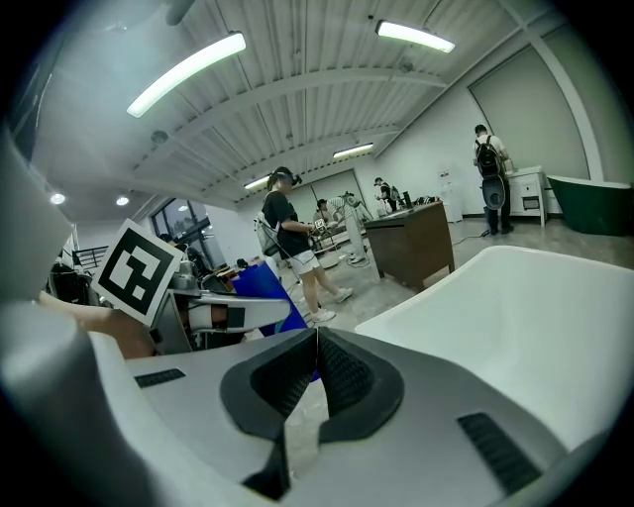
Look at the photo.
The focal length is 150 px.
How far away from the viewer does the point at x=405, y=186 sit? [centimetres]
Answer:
Depth: 414.7 centimetres.
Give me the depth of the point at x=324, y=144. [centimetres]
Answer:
317.1 centimetres from the camera.
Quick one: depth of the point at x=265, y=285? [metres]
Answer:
Close to 0.166 metres.
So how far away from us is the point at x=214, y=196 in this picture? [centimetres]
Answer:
The point at x=214, y=196 sits about 361.7 centimetres away.
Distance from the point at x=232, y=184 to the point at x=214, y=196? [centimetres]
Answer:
That's roughly 89.9 centimetres.
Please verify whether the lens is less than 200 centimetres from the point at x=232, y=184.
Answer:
no
